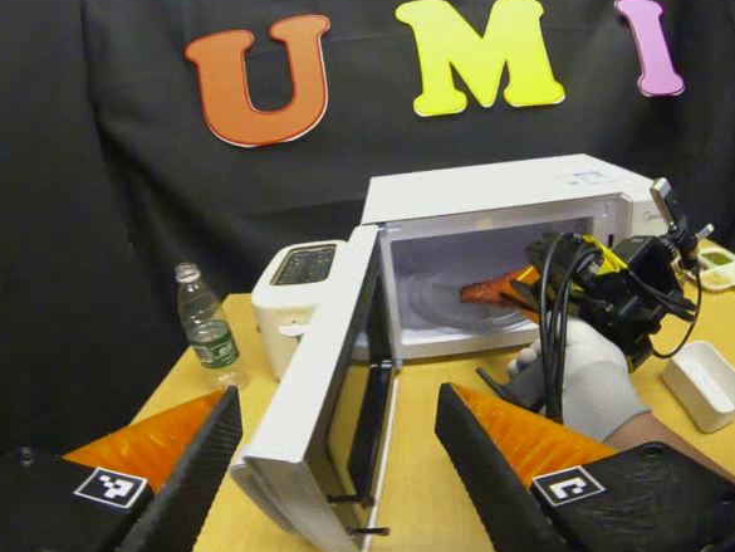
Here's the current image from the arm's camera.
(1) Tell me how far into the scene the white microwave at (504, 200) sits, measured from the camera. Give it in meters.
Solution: 0.437 m
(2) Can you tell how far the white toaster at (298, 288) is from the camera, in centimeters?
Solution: 48.5 cm
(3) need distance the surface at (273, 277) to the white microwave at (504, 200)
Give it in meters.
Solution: 0.318 m
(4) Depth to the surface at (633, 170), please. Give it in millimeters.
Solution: 773 mm
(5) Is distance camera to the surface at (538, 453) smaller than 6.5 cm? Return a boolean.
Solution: false
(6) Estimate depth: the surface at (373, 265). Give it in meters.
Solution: 0.390 m
